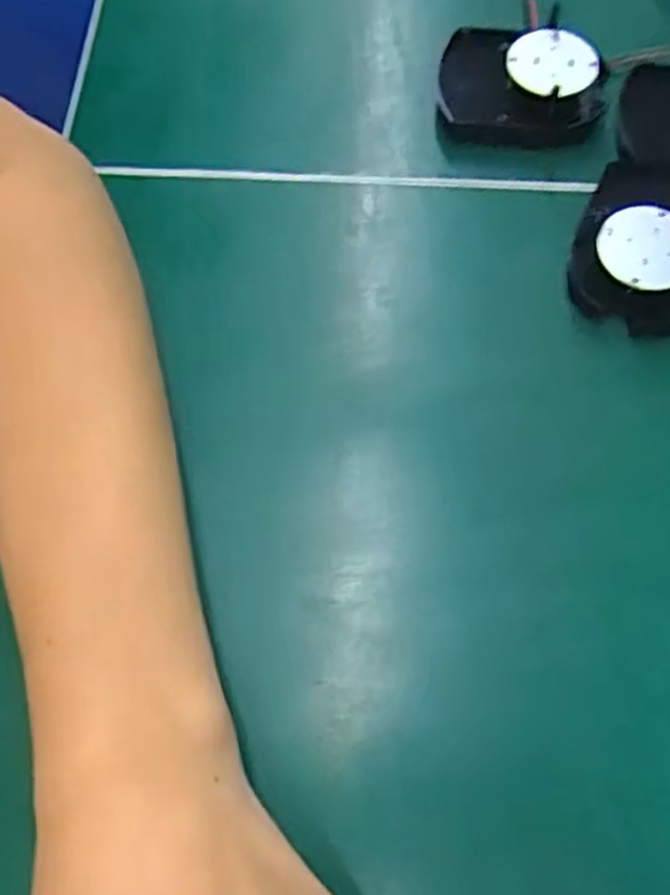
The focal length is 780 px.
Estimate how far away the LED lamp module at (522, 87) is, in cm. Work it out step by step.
Opposite edges: (437, 83), (605, 83)
Physical span: about 7.7 cm
Span in pixels = 605 - 437 = 168 px
Depth = focal length * physical span / span in pixels = 780 * 7.7 / 168 = 35.8 cm
